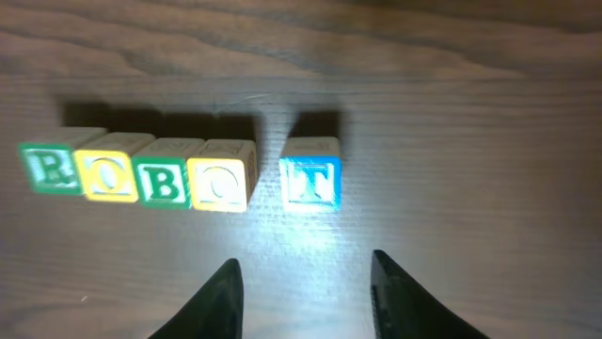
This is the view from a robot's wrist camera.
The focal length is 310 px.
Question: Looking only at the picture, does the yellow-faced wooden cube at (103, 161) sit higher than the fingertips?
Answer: Yes.

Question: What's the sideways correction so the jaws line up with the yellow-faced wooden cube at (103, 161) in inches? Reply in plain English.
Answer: To line the gripper up with the yellow-faced wooden cube at (103, 161), it needs to move 4.0 inches left.

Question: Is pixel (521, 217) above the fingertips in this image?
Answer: Yes.

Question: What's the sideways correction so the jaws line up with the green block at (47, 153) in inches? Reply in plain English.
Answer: To line the gripper up with the green block at (47, 153), it needs to move 5.2 inches left.

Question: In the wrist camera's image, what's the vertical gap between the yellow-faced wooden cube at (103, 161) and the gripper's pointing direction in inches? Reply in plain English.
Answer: The tool-frame vertical offset from the gripper line to the yellow-faced wooden cube at (103, 161) comes out to 0.3 inches up.

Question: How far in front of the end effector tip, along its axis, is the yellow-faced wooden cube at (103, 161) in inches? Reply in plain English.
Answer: In the gripper's forward direction, the gap from the tips to the yellow-faced wooden cube at (103, 161) measures 2.9 inches.

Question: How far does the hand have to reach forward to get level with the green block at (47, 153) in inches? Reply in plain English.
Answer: Counting only the direction the gripper points, the green block at (47, 153) is ahead of the jaw tips by 3.0 inches.

